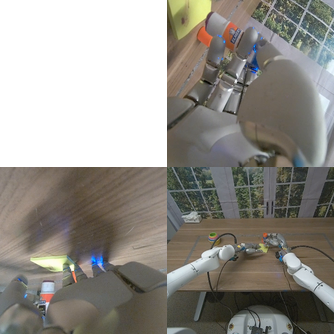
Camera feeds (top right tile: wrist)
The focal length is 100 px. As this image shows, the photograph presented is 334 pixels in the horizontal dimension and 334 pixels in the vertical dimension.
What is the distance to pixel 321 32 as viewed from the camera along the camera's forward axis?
2.205 ft

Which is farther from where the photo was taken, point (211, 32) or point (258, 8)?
point (258, 8)

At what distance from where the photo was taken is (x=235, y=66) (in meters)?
0.115

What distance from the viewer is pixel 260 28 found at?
591mm

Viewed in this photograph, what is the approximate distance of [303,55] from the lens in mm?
632

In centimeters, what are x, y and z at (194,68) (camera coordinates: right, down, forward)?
(-13.5, -3.5, 25.3)

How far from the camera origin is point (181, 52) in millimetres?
171

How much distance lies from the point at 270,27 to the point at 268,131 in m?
0.646

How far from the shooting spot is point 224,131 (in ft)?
0.191

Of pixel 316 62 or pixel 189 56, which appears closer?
pixel 189 56

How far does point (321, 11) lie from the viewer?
0.685 m

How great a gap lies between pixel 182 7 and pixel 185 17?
1.3cm

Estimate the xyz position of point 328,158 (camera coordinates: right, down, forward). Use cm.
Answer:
(46.0, 41.1, 60.1)

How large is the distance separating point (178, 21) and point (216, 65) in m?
0.073

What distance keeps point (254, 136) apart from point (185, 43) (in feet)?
0.581

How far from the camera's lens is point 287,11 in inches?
25.12

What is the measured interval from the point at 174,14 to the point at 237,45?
7.4 centimetres

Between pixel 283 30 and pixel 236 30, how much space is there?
58.8 cm

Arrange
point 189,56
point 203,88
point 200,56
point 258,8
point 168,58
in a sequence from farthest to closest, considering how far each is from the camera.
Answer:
point 258,8 → point 200,56 → point 189,56 → point 168,58 → point 203,88

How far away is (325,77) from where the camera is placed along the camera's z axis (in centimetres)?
65.1

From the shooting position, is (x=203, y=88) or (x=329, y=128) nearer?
(x=203, y=88)

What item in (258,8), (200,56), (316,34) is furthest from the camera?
(316,34)

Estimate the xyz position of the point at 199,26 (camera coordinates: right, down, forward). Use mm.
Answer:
(-87, -90, 180)
